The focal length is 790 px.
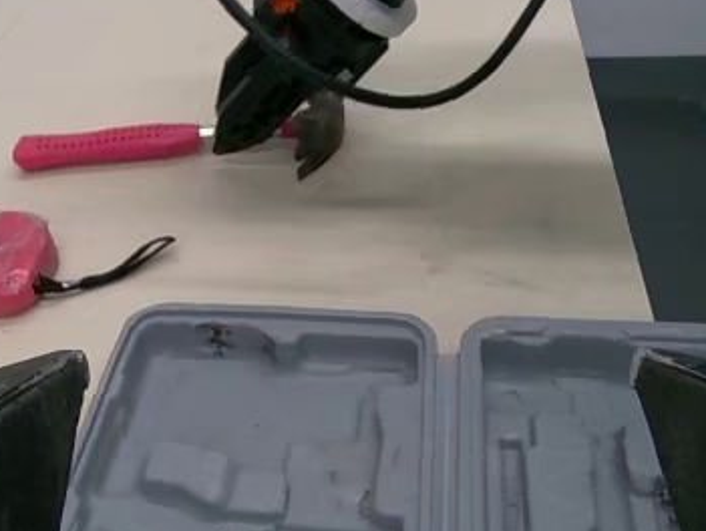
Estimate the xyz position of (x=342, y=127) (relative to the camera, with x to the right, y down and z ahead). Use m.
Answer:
(-0.006, -0.075, 0.436)

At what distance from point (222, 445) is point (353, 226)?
139 mm

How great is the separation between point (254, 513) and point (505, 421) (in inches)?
3.78

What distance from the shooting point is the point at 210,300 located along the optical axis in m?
0.358

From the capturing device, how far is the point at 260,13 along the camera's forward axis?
0.362 m

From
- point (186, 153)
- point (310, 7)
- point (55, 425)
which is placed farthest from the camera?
point (186, 153)

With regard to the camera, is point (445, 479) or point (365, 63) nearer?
point (445, 479)

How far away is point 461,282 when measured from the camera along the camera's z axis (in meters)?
0.357

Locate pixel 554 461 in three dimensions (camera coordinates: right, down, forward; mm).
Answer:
(69, 67, 275)

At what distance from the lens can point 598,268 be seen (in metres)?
0.359

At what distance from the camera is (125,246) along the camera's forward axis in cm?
39.2

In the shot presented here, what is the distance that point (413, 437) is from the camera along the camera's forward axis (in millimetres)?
290

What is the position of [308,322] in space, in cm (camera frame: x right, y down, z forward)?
(-1.9, 2.4, 32.9)

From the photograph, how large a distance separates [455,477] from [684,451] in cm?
18.4

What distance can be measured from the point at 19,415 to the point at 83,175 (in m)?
0.391

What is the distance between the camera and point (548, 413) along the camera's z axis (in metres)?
0.292

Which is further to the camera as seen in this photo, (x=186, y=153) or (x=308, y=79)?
(x=186, y=153)

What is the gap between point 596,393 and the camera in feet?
0.984

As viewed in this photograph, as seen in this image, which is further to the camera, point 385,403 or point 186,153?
point 186,153

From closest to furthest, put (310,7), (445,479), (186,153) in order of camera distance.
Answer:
1. (445,479)
2. (310,7)
3. (186,153)

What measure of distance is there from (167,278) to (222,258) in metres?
0.028

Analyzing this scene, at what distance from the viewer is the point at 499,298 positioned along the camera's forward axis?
0.348 meters

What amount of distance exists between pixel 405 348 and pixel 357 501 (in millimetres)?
68
